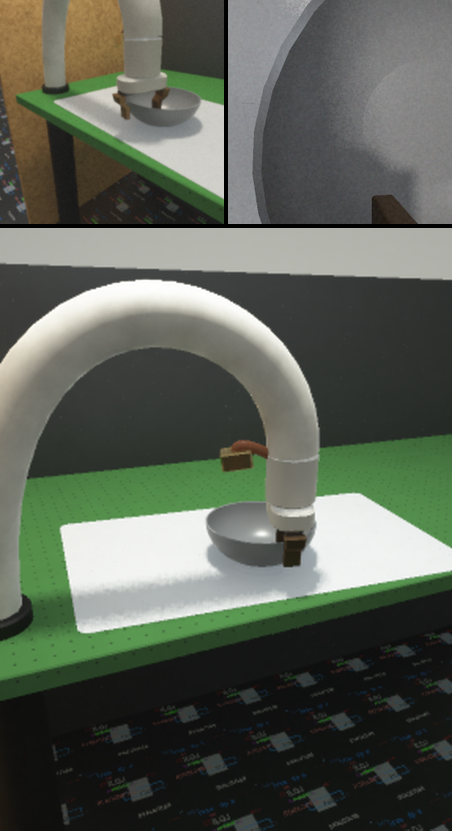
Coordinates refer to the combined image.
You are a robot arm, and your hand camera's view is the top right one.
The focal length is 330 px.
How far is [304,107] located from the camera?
0.143 m

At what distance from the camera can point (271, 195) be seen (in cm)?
12.0

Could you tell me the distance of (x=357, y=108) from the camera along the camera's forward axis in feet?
0.541

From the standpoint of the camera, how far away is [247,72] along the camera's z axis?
0.513 feet

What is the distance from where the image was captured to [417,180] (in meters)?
0.179

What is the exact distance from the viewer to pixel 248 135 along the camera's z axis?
0.163 m
